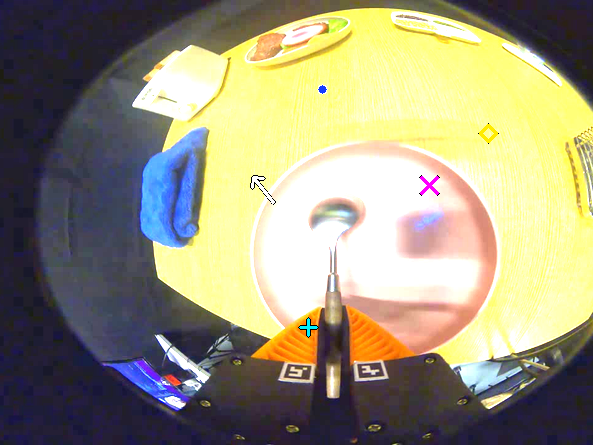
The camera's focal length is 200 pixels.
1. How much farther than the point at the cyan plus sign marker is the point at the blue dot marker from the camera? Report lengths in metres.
Estimated 0.074 m.
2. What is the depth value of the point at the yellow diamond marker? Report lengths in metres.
The point at the yellow diamond marker sits about 0.099 m away.
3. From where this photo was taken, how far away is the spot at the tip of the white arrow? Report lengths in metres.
About 0.219 m.
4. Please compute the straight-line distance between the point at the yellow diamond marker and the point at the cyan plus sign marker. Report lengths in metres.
About 0.233 m.
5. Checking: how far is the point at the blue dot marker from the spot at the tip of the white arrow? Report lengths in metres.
Estimated: 0.140 m.
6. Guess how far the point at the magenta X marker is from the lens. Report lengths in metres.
Maybe 0.121 m.
